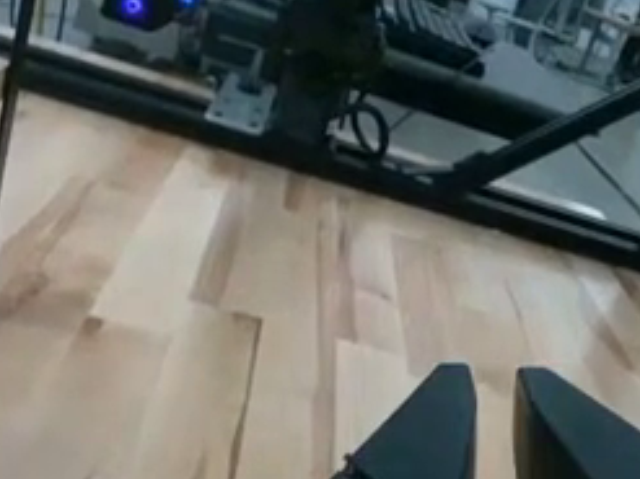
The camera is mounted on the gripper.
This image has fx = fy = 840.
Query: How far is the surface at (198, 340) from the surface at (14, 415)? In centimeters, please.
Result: approx. 11.1cm
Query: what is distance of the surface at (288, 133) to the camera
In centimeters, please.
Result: approx. 73.7cm
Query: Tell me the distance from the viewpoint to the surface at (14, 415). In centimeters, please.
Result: approx. 35.0cm
